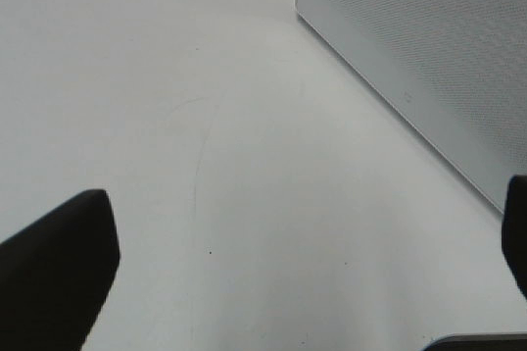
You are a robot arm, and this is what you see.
What is the Euclidean distance from the gripper fingertips to the white microwave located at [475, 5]?
=> about 0.260m
